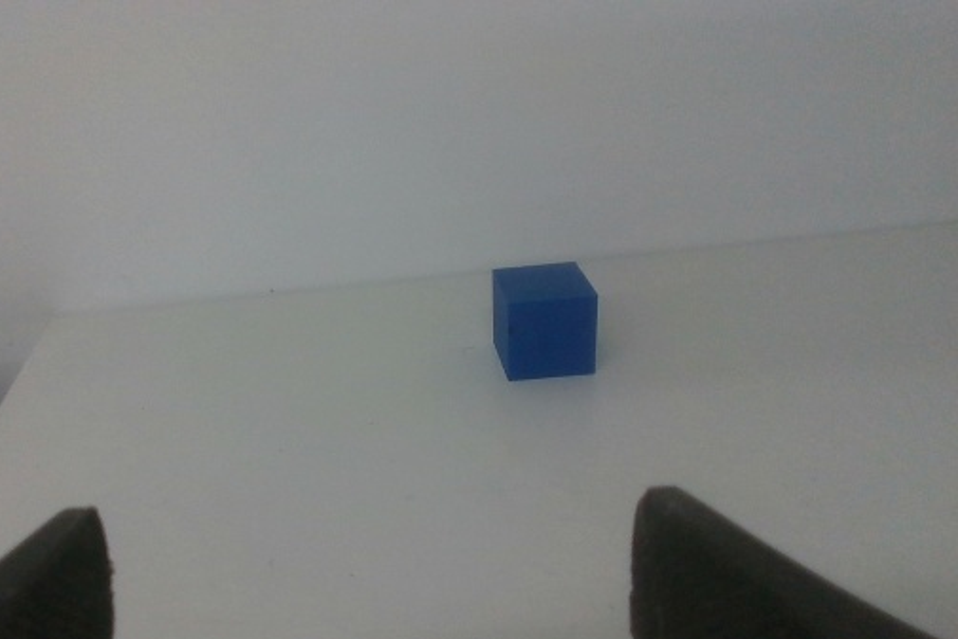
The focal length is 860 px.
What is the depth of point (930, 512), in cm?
36.3
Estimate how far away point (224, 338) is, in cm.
58.5
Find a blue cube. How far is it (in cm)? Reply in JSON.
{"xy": [547, 302], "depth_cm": 47.2}
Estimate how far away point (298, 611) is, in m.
0.348
